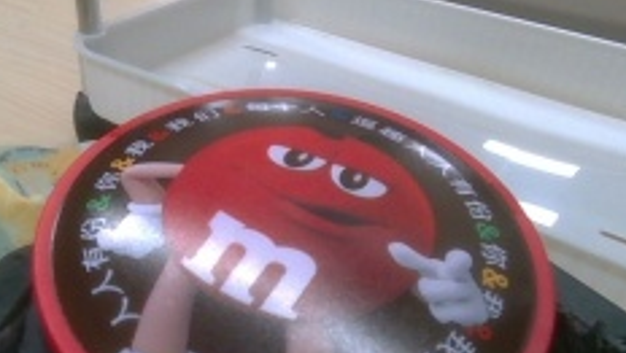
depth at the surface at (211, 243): 7 centimetres
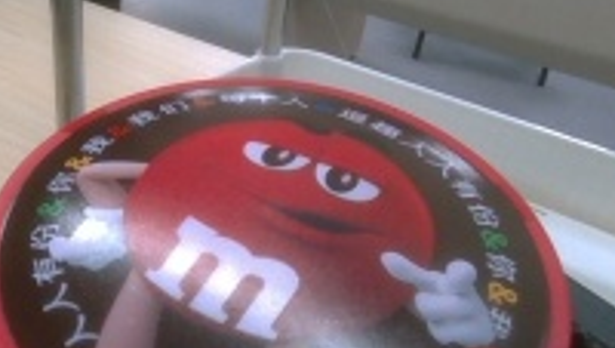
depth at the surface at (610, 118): 236 centimetres
